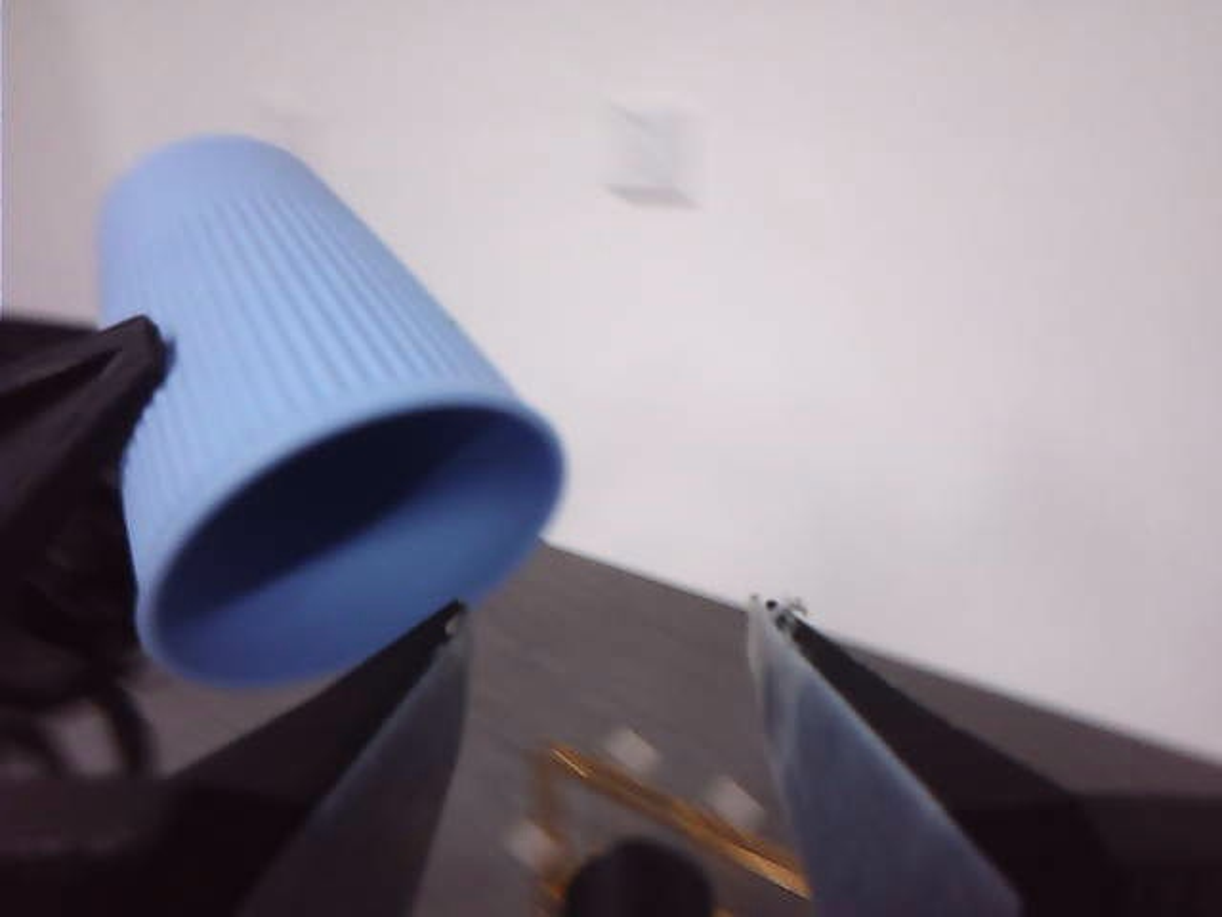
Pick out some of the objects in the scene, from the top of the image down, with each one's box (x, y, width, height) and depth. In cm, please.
- small white block: [607, 105, 86, 101], 80.9 cm
- small white block: [504, 820, 55, 51], 65.1 cm

